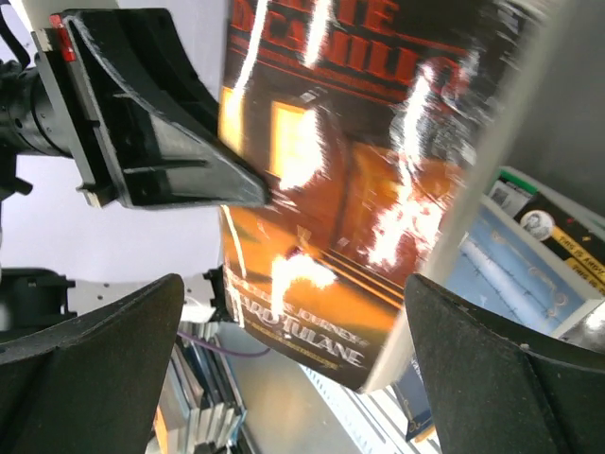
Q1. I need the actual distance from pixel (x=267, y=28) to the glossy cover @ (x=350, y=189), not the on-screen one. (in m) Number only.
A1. 0.074

